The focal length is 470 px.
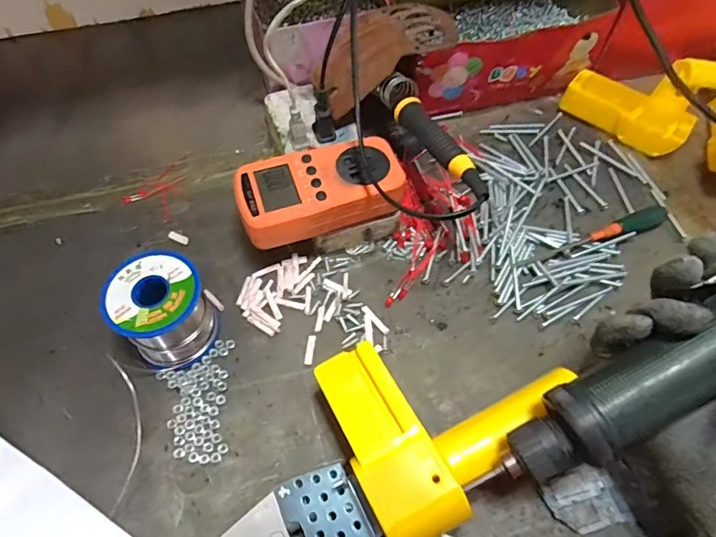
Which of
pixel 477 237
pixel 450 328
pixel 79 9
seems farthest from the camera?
pixel 79 9

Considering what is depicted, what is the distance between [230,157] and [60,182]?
6.71 inches

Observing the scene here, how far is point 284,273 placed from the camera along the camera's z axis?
387 millimetres

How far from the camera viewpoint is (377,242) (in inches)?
16.26

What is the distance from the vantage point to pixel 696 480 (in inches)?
9.78

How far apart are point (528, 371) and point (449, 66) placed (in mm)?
285

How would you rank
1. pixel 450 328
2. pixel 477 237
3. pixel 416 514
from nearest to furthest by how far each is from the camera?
pixel 416 514
pixel 450 328
pixel 477 237

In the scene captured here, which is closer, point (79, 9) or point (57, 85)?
point (57, 85)

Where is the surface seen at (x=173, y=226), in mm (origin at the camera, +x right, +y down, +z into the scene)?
(-167, -38, 417)

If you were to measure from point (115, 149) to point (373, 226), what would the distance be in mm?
289

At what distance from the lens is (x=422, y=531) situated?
0.258 meters

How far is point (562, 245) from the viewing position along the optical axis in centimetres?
41.5

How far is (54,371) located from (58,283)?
0.264 feet

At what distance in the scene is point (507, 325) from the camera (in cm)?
37.9

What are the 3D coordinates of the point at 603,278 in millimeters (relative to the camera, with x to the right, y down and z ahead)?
(197, 8, 398)

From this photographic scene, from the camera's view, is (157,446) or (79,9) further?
(79,9)

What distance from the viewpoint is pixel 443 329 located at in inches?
14.68

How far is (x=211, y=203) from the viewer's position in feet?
1.431

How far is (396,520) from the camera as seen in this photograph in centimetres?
25.7

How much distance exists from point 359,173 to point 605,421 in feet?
0.754

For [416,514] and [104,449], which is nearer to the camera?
[416,514]

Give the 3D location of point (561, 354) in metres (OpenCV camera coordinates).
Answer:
(0.149, 0.064, 0.364)

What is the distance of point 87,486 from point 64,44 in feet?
1.673
